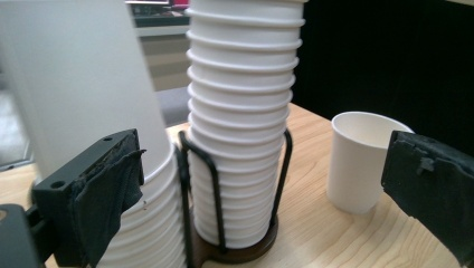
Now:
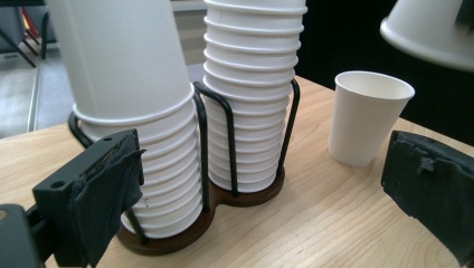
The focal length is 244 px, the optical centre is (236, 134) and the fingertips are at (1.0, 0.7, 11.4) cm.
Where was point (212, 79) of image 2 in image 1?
[198, 121]
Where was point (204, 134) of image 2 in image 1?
[185, 195]
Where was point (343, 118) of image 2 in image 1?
[341, 164]
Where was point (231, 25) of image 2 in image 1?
[219, 62]
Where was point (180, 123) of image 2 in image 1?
[160, 188]
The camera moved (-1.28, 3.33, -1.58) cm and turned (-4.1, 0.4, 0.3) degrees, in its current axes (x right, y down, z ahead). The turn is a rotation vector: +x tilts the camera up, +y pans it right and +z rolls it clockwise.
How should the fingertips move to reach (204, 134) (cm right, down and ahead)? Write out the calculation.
Same point in image 1: (185, 195)
Lens distortion: small
Corrected for the turn = (185, 195) rotated by (4.1, -0.4, -0.3) degrees = (184, 177)
Disparity in y = 177 - 134 = 43 px
Pixels from centre = 177 - 134 = 43 px
Depth = (focal length · move down - pixels from centre · move ahead) / disparity = (244 · 3.33 - 43 · (-1.58)) / 43 = (812.52 - (-67.94)) / 43 = 880.46 / 43 = 20.5 cm
Right of the camera = (x - centre x) · depth / focal length = (204 - 236) · 20.5 / 244 = -2.7 cm
Down from the camera = (y - centre y) · depth / focal length = (134 - 134) · 20.5 / 244 = 0.0 cm
From the fingertips = (right, down, depth) - fingertips = (-2.7, 0.0, 20.5) - (1.0, 0.7, 11.4) = (-3.7, -0.7, 9.1) cm
Between the fingers? no
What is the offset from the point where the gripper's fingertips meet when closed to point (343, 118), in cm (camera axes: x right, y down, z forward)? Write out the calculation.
Same point in image 1: (341, 164)
Lens distortion: small
Corrected for the turn = (341, 164) rotated by (4.1, -0.4, -0.3) degrees = (338, 146)
Disparity in y = 146 - 118 = 28 px
Pixels from centre = 146 - 134 = 12 px
Depth = (focal length · move down - pixels from centre · move ahead) / disparity = (244 · 3.33 - 12 · (-1.58)) / 28 = (812.52 - (-18.96)) / 28 = 831.48 / 28 = 29.7 cm
Right of the camera = (x - centre x) · depth / focal length = (343 - 236) · 29.7 / 244 = 13.0 cm
Down from the camera = (y - centre y) · depth / focal length = (118 - 134) · 29.7 / 244 = -1.9 cm
From the fingertips = (right, down, depth) - fingertips = (13.0, -1.9, 29.7) - (1.0, 0.7, 11.4) = (12.0, -2.6, 18.3) cm
Between the fingers? no
